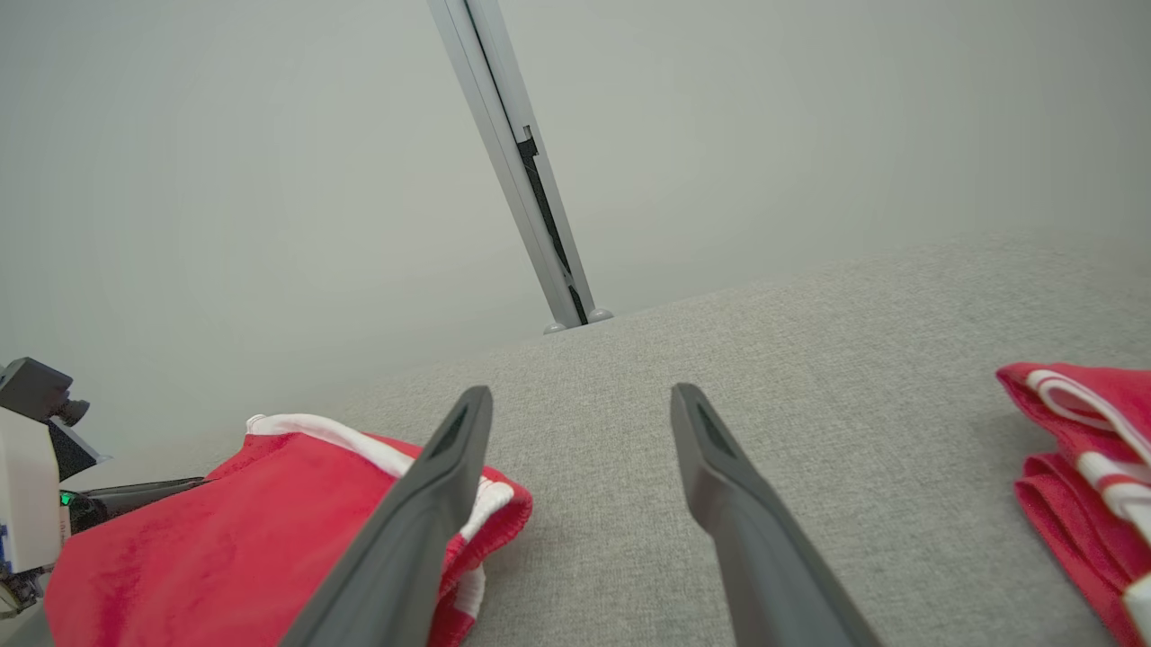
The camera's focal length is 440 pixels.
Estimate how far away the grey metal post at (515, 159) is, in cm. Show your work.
True span ≈ 7.1 cm
Edge pixels: (493, 168), (546, 149)
Span in the image = √((546 - 493)² + (168 - 149)²) = 56 px
Distance = focal length · true span / span in the image = 440 · 7.1 / 56 = 55.8 cm
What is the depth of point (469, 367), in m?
0.360
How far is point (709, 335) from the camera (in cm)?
29.0
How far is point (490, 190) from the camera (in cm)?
57.7
